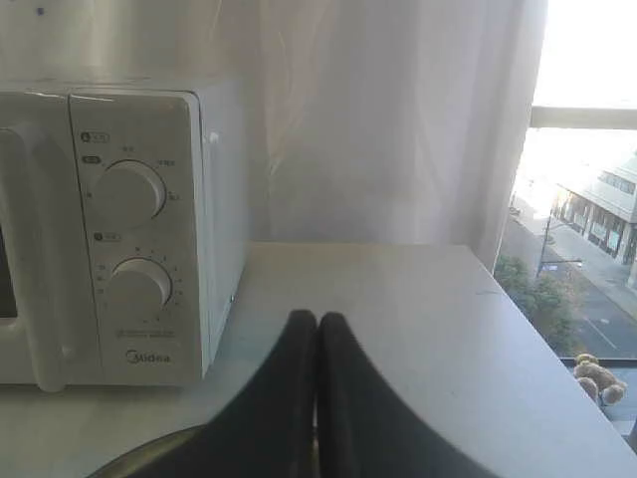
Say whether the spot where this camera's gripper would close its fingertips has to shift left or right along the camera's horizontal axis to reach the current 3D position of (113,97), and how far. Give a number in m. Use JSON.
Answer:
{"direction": "left", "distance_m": 0.137}

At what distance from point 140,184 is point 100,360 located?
0.165 meters

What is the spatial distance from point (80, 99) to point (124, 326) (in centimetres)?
17.6

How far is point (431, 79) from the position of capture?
2.500 feet

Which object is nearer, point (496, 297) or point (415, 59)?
point (496, 297)

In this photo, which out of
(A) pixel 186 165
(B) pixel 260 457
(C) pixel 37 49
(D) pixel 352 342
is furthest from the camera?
(C) pixel 37 49

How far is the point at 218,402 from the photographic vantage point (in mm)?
421

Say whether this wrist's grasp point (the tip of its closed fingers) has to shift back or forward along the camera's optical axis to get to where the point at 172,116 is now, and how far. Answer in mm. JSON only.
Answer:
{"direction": "forward", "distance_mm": 219}

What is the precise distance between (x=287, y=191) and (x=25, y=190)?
51.3 cm

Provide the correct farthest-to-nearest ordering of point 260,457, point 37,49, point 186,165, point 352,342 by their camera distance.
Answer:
point 37,49 > point 186,165 > point 352,342 > point 260,457

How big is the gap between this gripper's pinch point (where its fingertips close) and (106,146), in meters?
0.278

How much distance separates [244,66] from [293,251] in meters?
0.294

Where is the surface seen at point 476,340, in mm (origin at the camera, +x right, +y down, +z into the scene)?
(168, 128, 519)

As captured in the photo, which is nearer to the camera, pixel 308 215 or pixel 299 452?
pixel 299 452

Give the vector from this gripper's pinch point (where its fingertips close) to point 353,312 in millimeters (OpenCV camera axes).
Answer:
(43, 77, 452)

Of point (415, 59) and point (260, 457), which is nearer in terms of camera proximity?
point (260, 457)

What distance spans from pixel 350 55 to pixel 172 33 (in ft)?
0.883

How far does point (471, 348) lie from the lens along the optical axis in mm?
505

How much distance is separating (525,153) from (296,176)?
0.382 metres

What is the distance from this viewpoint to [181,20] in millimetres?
733

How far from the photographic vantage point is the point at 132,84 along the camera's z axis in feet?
1.330

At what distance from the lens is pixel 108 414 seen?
40.5 cm

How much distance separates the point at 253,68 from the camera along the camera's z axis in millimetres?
757

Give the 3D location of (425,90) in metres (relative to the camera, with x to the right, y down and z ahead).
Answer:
(0.169, -0.200, 0.767)

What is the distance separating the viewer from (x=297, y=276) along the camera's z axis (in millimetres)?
658

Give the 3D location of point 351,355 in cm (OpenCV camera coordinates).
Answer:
(0.7, 2.6, 9.4)

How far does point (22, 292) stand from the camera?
1.158 feet
